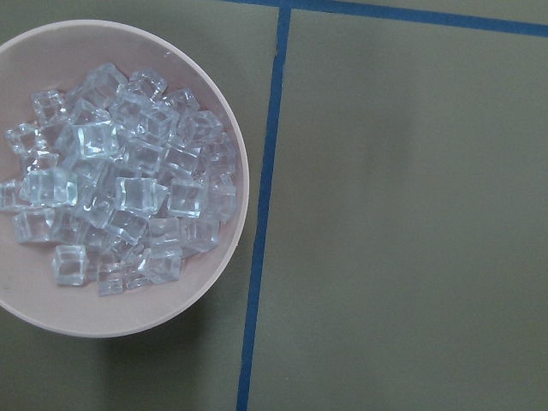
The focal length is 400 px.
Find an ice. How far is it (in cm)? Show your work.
Pixel: (69, 265)
Endpoints: (70, 246), (70, 284)
Size in the image = 284 − 246 = 38 px
Physical size ≈ 2.9 cm
Distance from the camera = focal length × physical size / size in the image = 400 × 2.9 / 38 = 30.5 cm
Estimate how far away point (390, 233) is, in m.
0.349
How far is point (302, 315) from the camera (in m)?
0.356
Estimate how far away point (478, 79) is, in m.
0.338
